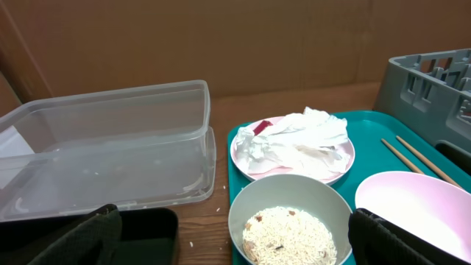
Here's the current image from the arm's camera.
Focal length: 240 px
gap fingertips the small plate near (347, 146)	32.1 cm
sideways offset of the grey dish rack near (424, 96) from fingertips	29.1 cm right
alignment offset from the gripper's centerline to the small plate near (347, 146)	17.1 cm right; 10.8 cm down
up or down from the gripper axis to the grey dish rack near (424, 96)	down
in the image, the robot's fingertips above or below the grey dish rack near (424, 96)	below
